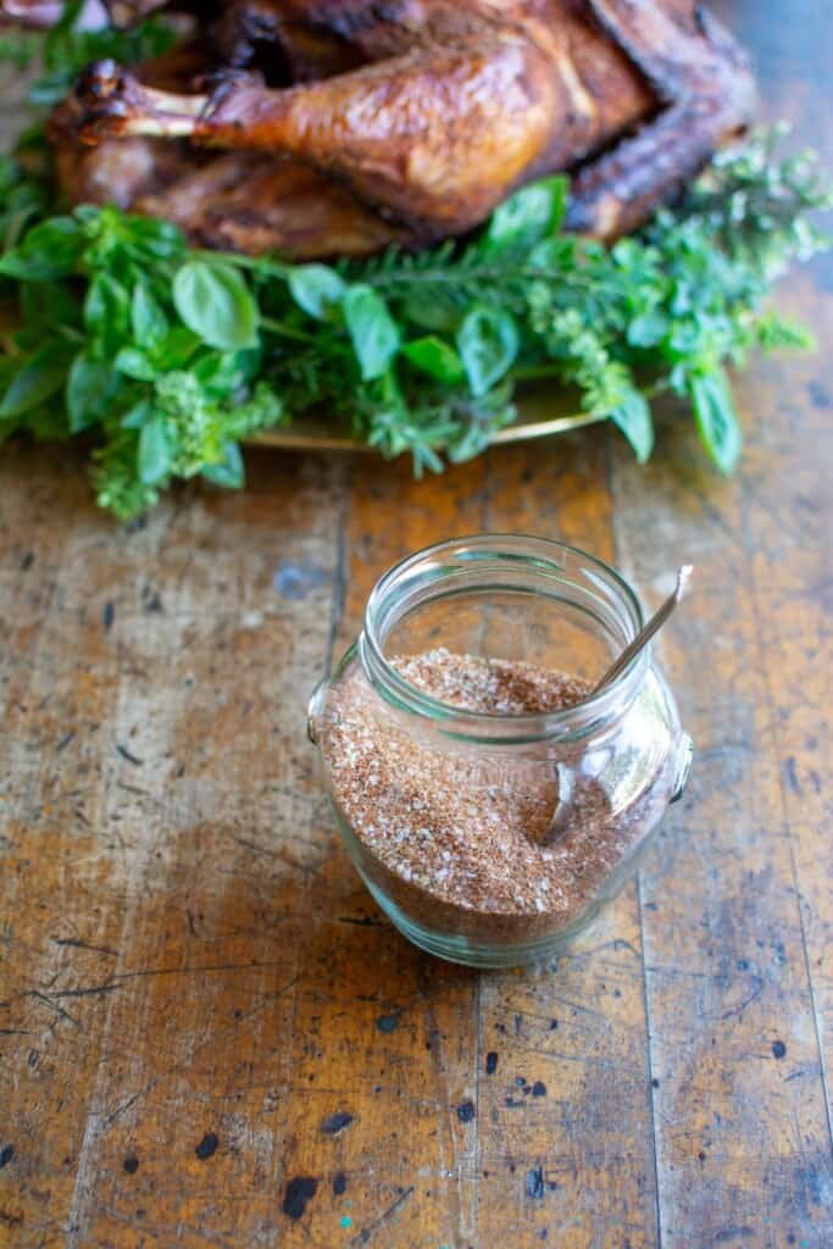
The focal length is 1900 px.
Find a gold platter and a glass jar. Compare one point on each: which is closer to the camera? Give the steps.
Gold platter: at (526, 427), depth ≈ 66.8 cm
Glass jar: at (498, 764), depth ≈ 47.9 cm
Depths: 47.9 < 66.8
Closer to the camera: glass jar
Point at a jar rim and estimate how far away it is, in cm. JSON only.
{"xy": [501, 720], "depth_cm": 45.7}
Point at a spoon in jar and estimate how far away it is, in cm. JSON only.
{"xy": [606, 678], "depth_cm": 48.7}
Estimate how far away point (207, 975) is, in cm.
53.1
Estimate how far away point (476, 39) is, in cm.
66.6
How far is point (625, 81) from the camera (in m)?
0.70
